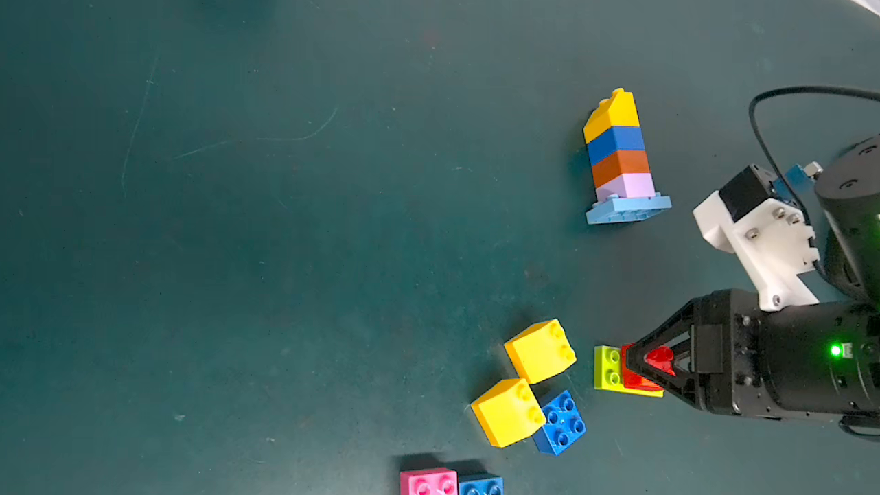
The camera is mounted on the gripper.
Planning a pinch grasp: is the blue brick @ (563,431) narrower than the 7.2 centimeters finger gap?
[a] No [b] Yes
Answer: b
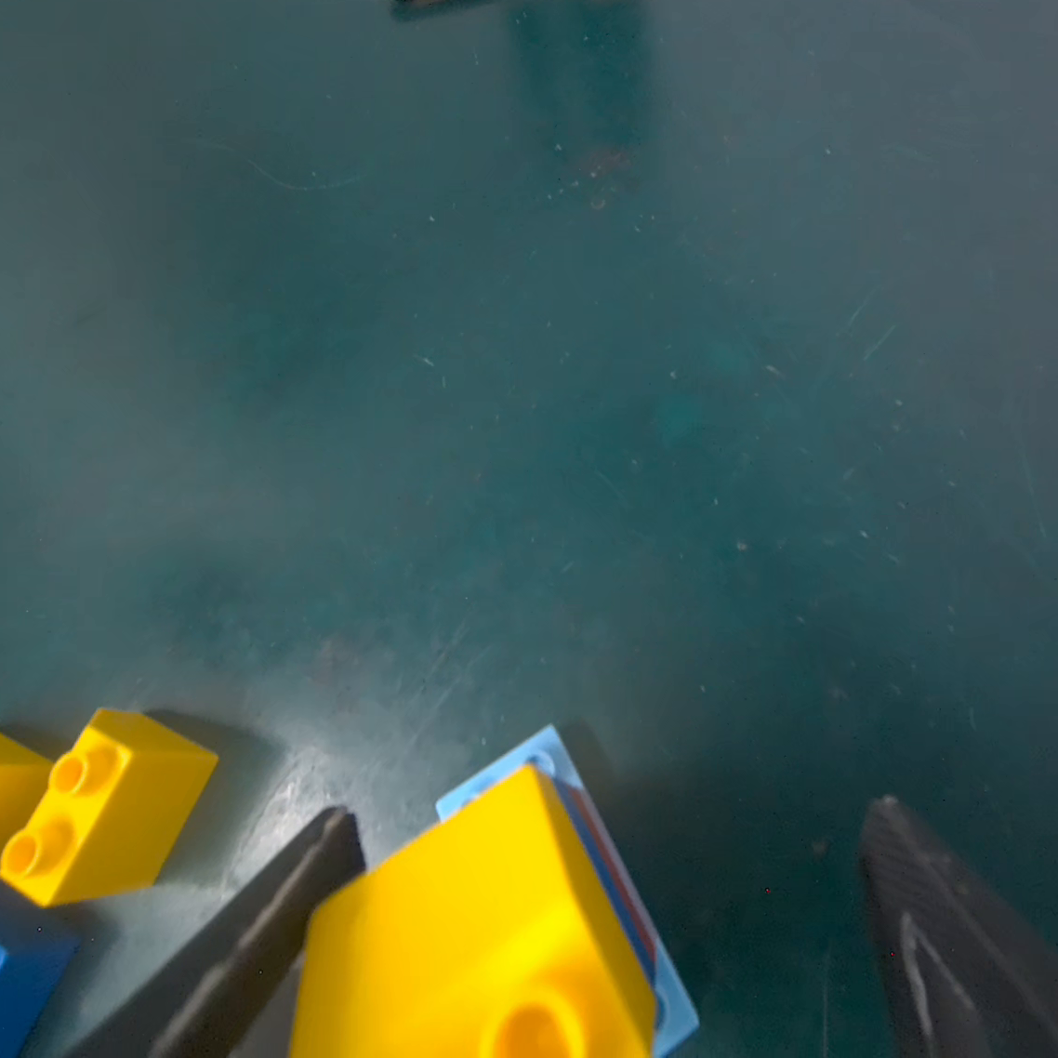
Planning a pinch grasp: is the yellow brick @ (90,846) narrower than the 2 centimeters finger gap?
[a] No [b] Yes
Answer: a
